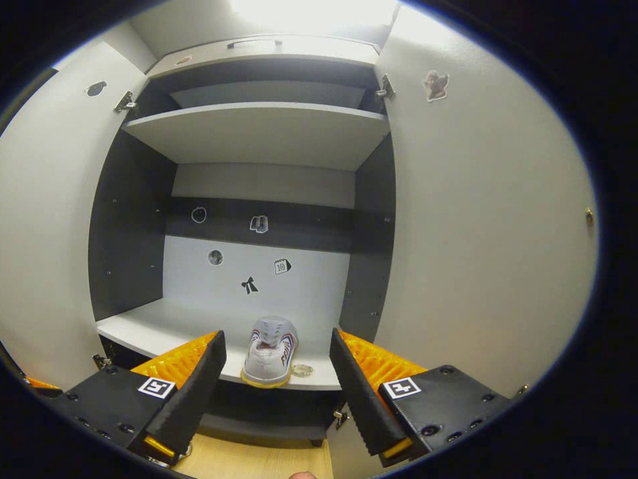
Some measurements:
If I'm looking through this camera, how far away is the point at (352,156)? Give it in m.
roughly 0.424 meters
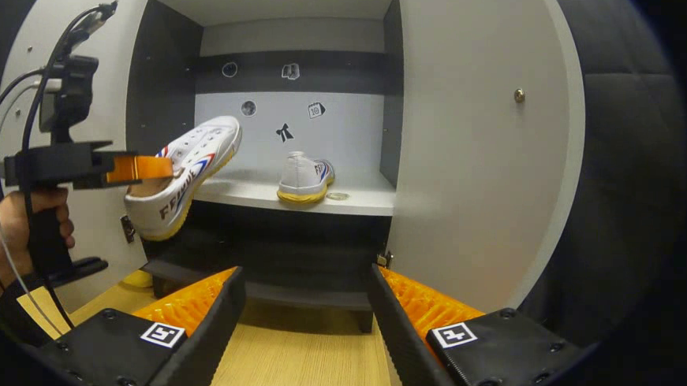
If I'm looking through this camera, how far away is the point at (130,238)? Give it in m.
roughly 0.332 meters
